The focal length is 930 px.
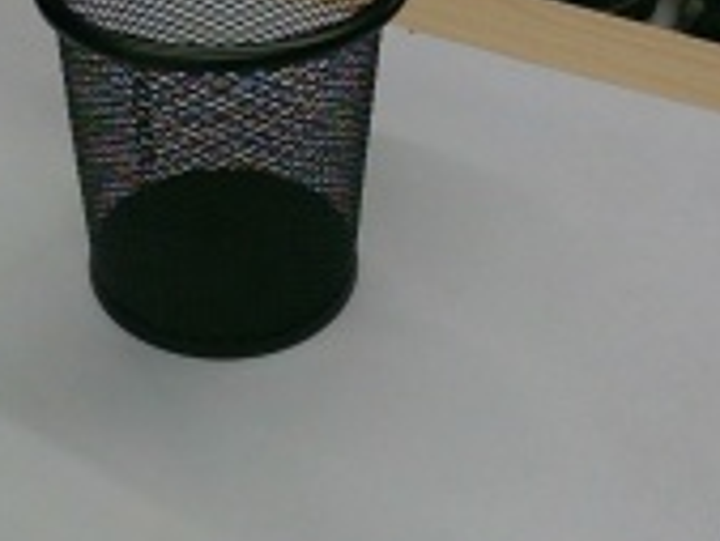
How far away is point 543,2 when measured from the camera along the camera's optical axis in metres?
0.474

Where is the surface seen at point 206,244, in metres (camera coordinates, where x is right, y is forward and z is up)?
(-0.039, 0.235, 0.006)

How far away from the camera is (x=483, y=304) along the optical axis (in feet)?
0.947

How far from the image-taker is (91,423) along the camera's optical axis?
24.1 cm

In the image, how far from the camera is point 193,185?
221 mm

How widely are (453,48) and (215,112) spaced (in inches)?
8.24

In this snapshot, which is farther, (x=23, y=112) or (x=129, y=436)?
(x=23, y=112)

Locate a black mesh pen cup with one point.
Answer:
(219, 146)

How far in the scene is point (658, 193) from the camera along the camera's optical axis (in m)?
0.336

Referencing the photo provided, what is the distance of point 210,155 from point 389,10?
0.165 feet

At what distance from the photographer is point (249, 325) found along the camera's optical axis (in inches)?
10.12

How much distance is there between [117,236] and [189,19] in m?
0.069

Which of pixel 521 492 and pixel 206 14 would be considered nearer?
pixel 521 492

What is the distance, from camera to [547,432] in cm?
25.6

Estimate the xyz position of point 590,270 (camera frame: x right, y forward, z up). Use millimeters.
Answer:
(69, 304, -1)

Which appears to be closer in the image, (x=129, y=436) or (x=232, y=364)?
(x=129, y=436)

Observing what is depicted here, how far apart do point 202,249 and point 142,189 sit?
22 mm

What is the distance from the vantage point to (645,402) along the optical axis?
267 millimetres
